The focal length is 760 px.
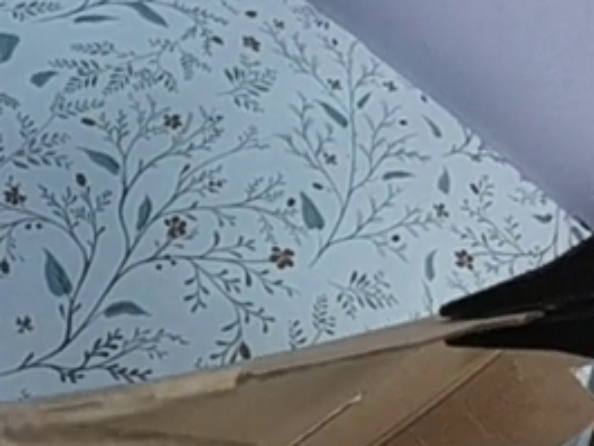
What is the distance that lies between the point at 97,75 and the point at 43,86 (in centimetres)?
4.4

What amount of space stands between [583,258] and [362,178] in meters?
0.415

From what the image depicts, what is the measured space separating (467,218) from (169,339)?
0.954 ft

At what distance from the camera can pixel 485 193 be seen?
0.654 m

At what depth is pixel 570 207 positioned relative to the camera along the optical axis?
0.765 m

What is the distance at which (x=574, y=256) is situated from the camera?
0.184 m

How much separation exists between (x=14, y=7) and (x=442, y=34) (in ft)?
1.333

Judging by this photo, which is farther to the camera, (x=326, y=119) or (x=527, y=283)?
(x=326, y=119)

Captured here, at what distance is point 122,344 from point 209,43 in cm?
28.1

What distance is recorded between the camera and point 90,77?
0.529m

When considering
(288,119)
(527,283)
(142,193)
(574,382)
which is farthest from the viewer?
(288,119)

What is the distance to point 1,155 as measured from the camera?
0.459 metres

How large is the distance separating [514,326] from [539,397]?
0.454 ft

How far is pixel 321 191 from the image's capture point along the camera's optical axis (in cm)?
56.9

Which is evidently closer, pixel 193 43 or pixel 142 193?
pixel 142 193

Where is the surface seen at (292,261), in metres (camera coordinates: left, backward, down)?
(0.003, -0.520, 0.026)

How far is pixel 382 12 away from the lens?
742 millimetres

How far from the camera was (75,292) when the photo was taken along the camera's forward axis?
0.434 m

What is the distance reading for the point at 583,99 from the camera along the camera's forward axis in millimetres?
691

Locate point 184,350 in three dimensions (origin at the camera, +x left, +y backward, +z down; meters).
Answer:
(0.065, -0.446, 0.076)

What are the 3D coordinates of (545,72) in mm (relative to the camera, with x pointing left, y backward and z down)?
(-240, -696, -137)

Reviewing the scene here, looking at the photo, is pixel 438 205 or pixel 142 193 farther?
pixel 438 205

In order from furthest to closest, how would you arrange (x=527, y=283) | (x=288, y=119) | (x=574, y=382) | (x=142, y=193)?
1. (x=288, y=119)
2. (x=142, y=193)
3. (x=574, y=382)
4. (x=527, y=283)
